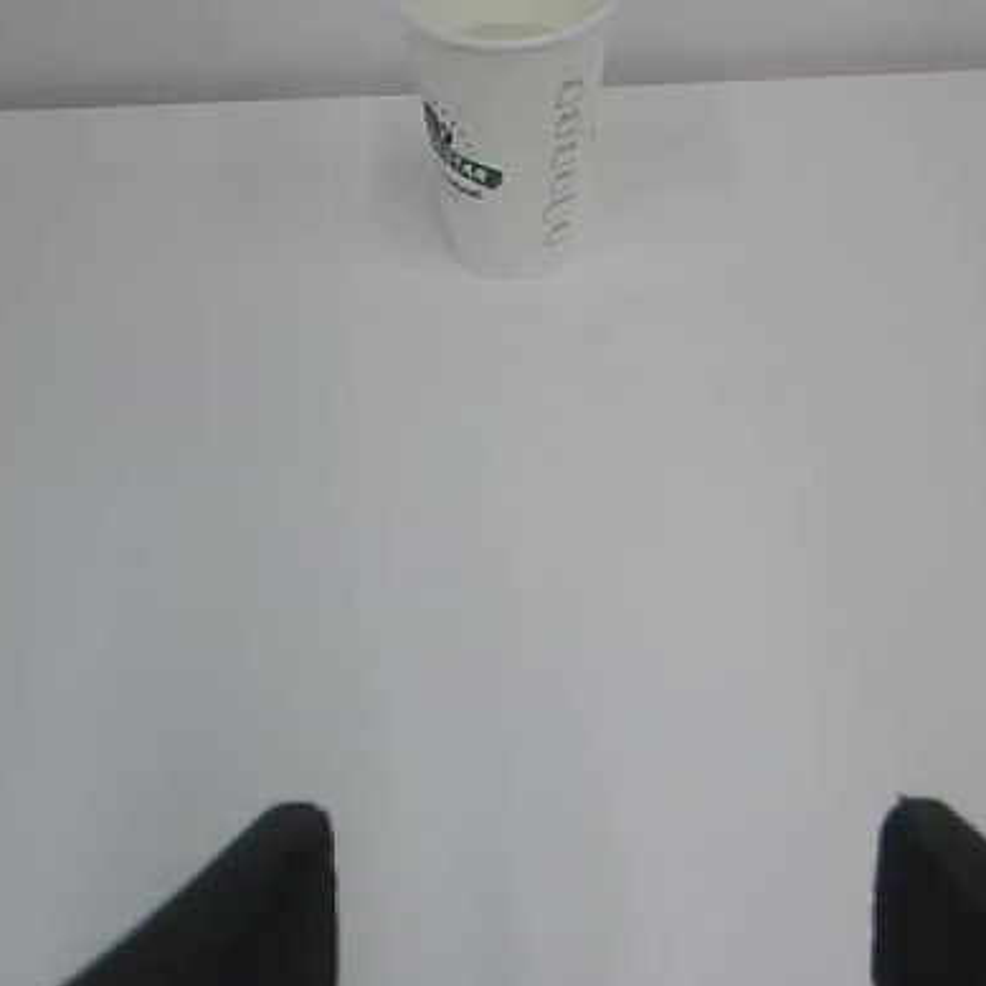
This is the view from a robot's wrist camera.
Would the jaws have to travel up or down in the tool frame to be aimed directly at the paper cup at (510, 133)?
Up.
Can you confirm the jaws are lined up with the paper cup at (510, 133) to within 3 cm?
No.
